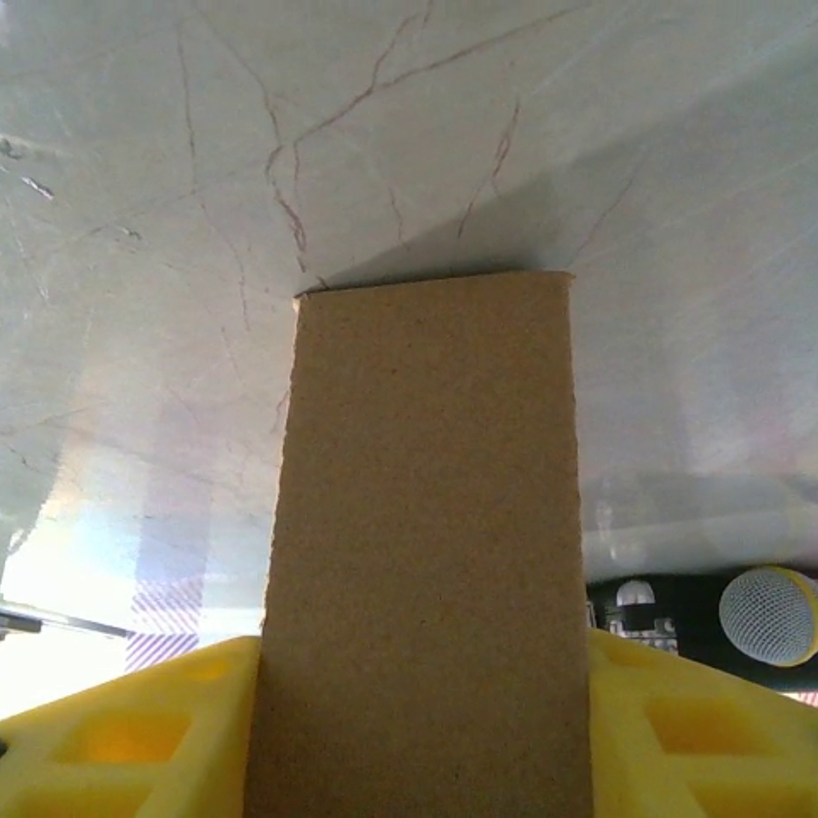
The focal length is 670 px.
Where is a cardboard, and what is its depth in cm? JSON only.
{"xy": [421, 685], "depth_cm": 7.5}
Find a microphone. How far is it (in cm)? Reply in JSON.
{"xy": [781, 614], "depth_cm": 34.3}
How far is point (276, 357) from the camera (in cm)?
12.3
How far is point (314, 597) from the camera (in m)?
0.080
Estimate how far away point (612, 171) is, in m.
0.080
